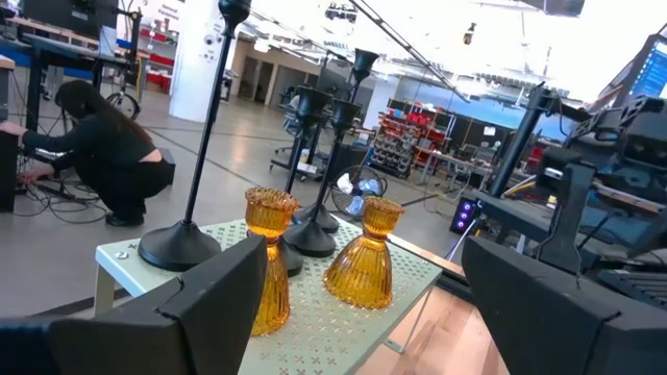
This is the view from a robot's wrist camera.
Question: Could you check which is nearer to the camera, the point at (559, 163) or the point at (57, 25)?
Answer: point at (559, 163)

Question: Could you check which is nearer to the camera, the point at (90, 211) or the point at (72, 281)?
Answer: point at (72, 281)

Question: Could you check which is nearer to the camera, the point at (530, 360) or the point at (47, 43)?
Answer: point at (530, 360)

Question: In this picture, how far from the camera is the point at (445, 23) in feet? Digits only.
Answer: 15.7

